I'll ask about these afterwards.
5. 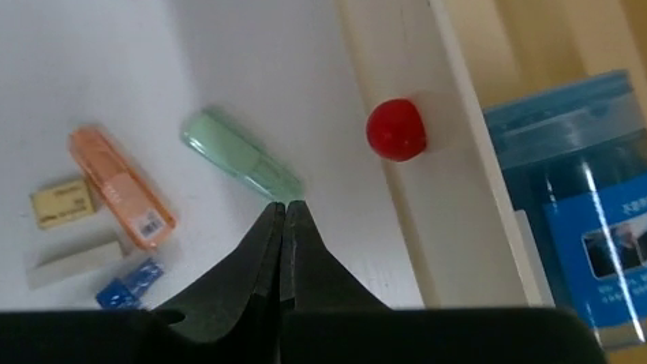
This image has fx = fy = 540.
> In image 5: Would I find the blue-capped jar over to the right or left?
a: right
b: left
a: right
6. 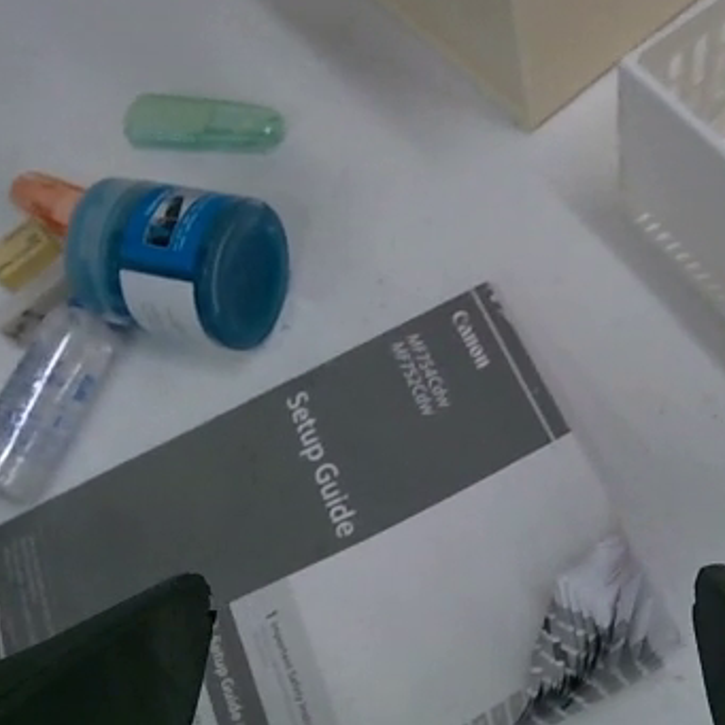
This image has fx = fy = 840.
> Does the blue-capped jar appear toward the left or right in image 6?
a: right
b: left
b: left
